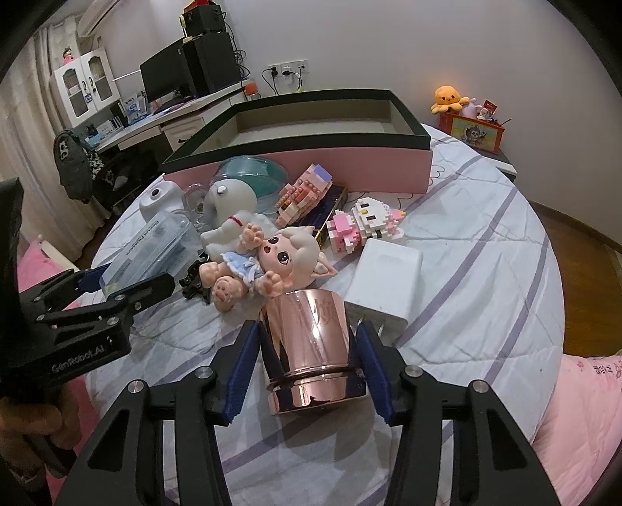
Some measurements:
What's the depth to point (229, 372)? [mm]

75 mm.

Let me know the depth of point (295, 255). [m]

0.141 m.

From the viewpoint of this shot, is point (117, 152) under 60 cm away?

No.

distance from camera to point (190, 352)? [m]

0.139 m.

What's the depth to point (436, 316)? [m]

0.129 m.

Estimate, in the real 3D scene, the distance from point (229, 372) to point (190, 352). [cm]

8.3 cm.

